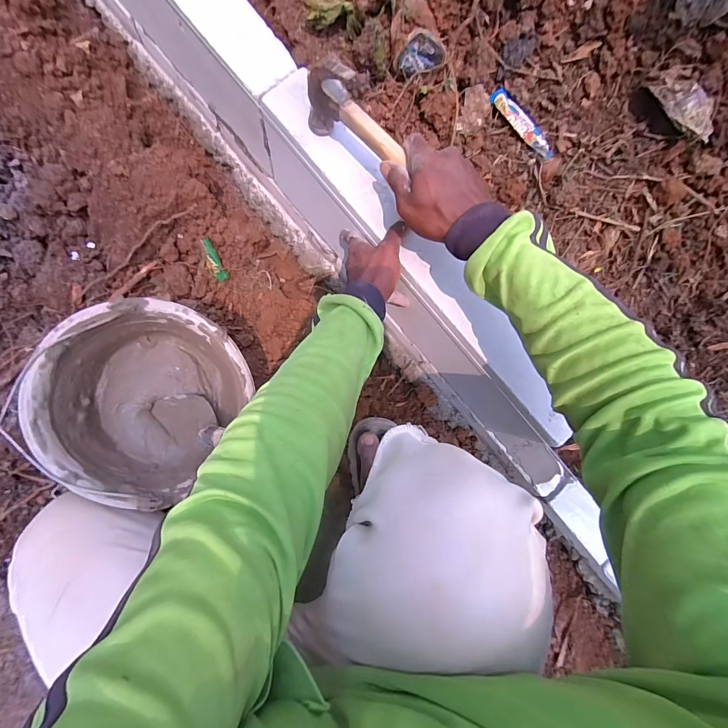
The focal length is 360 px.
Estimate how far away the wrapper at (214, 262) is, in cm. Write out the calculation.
Endpoints: (202, 240), (224, 281)
True size ≈ 7.9 cm
Apparent size = √((224 − 202)² + (281 − 240)²) = 47 px
Depth = focal length × true size ÷ apparent size = 360 × 7.9 ÷ 47 = 60.5 cm
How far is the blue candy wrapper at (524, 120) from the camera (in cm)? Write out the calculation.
Endpoints: (494, 91), (551, 158)
True size ≈ 14.0 cm
Apparent size = √((551 − 494)² + (158 − 91)²) = 88 px
Depth = focal length × true size ÷ apparent size = 360 × 14.0 ÷ 88 = 57.3 cm
